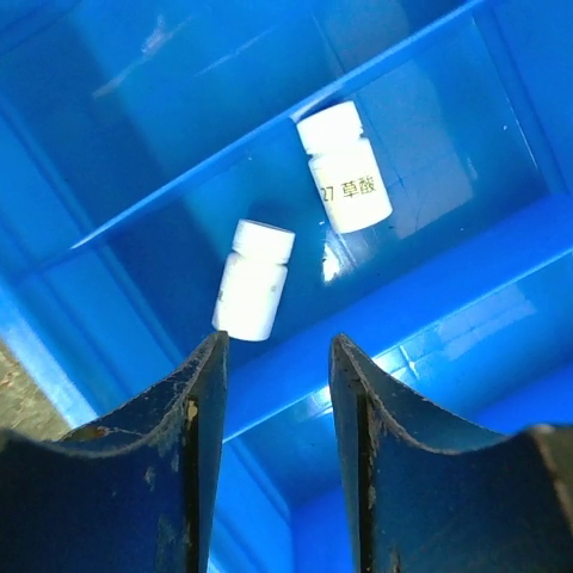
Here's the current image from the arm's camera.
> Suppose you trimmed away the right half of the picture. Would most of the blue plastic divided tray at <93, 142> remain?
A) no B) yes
B)
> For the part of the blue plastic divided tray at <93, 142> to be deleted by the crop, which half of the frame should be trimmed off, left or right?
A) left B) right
A)
